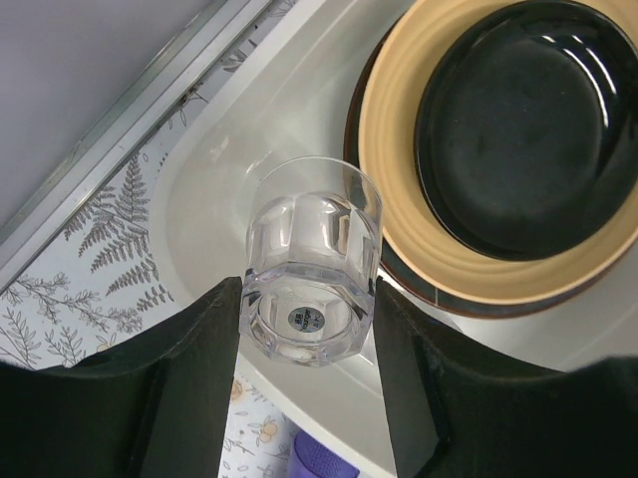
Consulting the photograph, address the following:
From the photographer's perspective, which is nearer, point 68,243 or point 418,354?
point 418,354

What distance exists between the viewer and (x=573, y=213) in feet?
0.79

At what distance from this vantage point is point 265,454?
288 mm

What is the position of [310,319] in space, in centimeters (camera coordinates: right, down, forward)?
(0.0, 2.7, 13.8)

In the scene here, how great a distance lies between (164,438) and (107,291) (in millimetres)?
216

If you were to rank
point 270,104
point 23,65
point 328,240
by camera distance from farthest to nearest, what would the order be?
point 270,104
point 23,65
point 328,240

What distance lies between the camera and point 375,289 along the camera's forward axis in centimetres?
14.1

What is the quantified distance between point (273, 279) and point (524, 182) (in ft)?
0.60

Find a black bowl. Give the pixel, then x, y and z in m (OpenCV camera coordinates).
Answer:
(528, 119), at (0.129, -0.073, 0.229)

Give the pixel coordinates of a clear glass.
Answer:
[311, 270]

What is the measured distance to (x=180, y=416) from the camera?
0.08 m

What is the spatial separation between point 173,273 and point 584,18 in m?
0.26

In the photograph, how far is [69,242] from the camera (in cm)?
25.1

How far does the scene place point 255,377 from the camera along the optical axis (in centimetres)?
19.3

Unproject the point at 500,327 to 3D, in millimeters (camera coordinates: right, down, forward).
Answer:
(139, 62, 284)

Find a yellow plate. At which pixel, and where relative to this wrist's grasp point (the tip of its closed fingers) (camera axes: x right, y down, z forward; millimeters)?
(399, 149), offset (52, -72, 77)

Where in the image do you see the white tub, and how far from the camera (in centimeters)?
(200,199), 20.8 centimeters

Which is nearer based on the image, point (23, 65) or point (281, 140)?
point (23, 65)

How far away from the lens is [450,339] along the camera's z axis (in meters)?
0.09

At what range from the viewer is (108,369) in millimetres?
65
